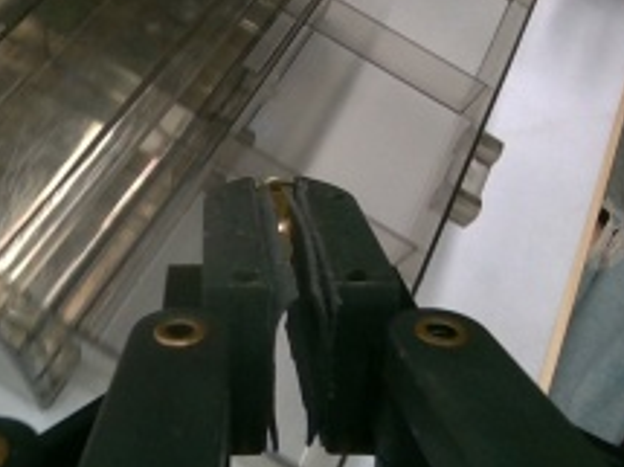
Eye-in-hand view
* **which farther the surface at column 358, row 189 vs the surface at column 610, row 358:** The surface at column 610, row 358
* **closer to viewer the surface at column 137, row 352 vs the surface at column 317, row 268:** The surface at column 137, row 352
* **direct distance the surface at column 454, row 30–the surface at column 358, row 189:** 122 mm
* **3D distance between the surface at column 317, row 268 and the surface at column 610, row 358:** 385 mm
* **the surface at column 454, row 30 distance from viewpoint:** 350 mm
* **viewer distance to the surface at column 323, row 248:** 88 mm
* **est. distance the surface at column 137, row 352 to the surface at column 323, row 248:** 31 mm
